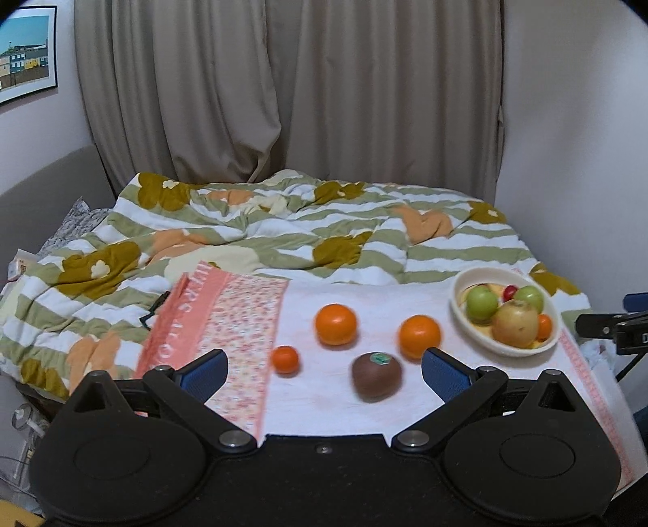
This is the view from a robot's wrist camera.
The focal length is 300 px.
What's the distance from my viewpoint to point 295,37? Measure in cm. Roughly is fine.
104 centimetres
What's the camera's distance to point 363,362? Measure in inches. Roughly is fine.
13 inches
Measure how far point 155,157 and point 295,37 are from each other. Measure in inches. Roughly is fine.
36 inches
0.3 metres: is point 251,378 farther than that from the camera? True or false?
True
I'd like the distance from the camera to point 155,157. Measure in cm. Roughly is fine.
130 centimetres
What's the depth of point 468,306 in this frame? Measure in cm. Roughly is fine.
41 centimetres
